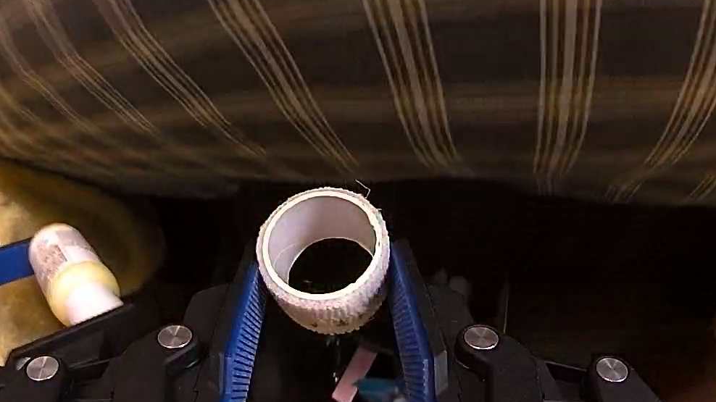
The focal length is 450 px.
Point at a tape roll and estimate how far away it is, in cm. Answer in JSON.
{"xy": [314, 216], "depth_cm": 12.6}
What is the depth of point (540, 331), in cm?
33.7
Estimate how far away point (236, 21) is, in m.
0.113
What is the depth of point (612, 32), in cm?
8.3
